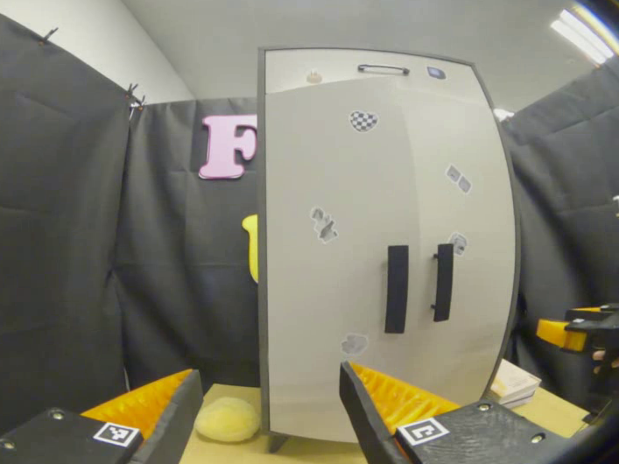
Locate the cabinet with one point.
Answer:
(388, 247)

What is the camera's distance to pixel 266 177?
0.518 meters

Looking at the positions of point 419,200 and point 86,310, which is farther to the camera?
point 86,310

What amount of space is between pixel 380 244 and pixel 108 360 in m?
1.007

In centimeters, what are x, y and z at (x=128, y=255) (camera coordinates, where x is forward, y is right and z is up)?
(90.3, -68.6, -10.4)

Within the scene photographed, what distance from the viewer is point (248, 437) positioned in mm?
552

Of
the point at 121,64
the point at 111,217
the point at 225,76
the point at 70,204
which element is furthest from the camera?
the point at 225,76

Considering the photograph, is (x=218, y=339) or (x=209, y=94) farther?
(x=209, y=94)

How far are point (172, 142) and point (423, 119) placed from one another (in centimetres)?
100.0

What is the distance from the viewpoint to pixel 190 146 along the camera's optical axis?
104.6cm

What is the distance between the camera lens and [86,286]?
71.0 cm

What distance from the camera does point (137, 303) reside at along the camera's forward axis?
2.878 feet

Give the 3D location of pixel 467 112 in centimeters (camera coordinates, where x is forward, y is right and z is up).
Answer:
(47.9, 35.0, 28.2)

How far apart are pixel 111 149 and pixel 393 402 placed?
125.7 cm

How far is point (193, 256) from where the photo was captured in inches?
37.96

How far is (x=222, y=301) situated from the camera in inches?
37.55

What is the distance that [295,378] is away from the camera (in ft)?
1.525

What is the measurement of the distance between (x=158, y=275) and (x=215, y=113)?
82.8 cm
